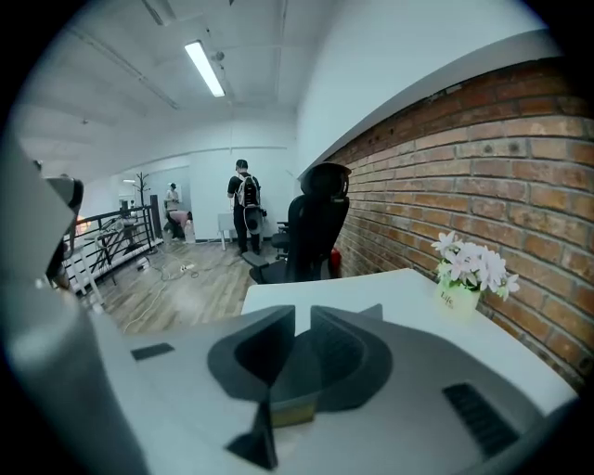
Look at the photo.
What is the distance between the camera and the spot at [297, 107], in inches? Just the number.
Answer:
103.1
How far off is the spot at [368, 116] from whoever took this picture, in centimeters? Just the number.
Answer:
53.4
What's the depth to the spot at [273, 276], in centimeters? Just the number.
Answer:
96.8
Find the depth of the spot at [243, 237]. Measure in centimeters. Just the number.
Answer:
248.3
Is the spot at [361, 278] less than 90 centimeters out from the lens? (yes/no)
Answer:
Yes.
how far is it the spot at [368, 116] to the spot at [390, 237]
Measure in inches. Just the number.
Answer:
25.4
